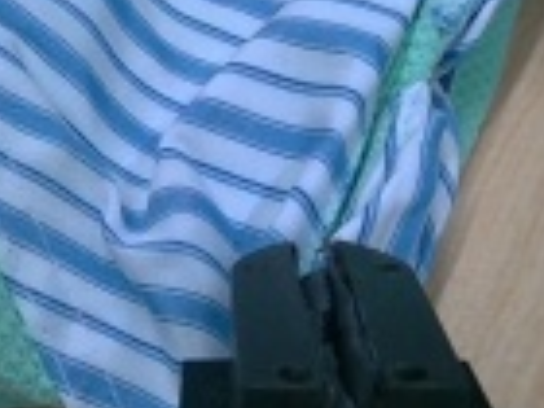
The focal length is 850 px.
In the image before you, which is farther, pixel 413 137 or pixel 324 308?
pixel 413 137

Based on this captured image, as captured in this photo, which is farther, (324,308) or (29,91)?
(29,91)

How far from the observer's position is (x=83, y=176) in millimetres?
113

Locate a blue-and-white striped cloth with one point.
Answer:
(219, 52)

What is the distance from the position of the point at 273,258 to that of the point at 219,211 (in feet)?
0.055

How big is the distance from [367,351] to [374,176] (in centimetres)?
5.0

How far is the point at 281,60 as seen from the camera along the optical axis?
5.15 inches

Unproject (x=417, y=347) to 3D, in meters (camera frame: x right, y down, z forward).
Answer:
(0.014, 0.014, 0.082)

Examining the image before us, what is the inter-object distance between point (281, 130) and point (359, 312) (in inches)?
1.66

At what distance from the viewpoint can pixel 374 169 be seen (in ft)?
0.424

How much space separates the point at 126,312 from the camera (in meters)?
0.108

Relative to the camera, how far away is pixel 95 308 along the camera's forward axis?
0.346ft

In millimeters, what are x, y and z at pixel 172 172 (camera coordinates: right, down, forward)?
(-14, -4, 121)

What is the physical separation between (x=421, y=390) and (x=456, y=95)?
0.259ft

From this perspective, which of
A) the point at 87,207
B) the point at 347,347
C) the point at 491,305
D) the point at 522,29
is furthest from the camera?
the point at 522,29

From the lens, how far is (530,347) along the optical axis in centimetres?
13.0

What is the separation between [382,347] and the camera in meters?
0.082

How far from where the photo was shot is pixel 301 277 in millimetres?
104
